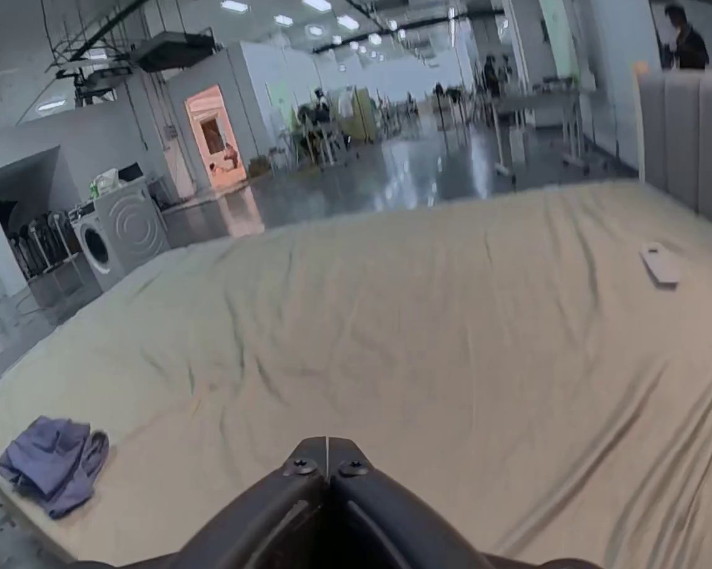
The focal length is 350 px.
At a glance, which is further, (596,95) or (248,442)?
(596,95)

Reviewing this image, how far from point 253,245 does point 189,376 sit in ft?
2.172

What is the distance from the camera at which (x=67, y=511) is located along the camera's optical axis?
0.303 m

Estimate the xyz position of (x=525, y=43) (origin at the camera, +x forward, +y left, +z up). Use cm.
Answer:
(434.5, -274.2, 375.9)

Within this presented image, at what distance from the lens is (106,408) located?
0.509 meters

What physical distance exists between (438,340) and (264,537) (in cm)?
47.1

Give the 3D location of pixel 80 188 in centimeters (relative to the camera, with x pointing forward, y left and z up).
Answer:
(540.7, 541.0, 195.1)

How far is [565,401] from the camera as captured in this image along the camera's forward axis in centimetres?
35.4

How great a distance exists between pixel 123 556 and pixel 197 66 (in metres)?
8.290

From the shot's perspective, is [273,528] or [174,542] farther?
[174,542]

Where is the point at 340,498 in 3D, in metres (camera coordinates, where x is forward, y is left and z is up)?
(0.082, 0.003, -0.056)

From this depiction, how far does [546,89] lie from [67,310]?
16.699 ft

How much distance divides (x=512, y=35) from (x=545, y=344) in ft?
20.483

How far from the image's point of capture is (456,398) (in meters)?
0.406

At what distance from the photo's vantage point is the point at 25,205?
16.592ft

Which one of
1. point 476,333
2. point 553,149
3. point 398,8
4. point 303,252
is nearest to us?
point 476,333

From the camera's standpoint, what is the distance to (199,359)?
1.955 ft

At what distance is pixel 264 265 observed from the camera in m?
0.943

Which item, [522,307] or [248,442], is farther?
[522,307]

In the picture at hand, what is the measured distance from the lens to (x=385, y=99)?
6625 millimetres

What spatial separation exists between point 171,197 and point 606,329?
25.829 feet

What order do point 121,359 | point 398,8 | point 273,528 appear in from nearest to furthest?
point 273,528 < point 121,359 < point 398,8

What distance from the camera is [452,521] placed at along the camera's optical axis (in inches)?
10.67
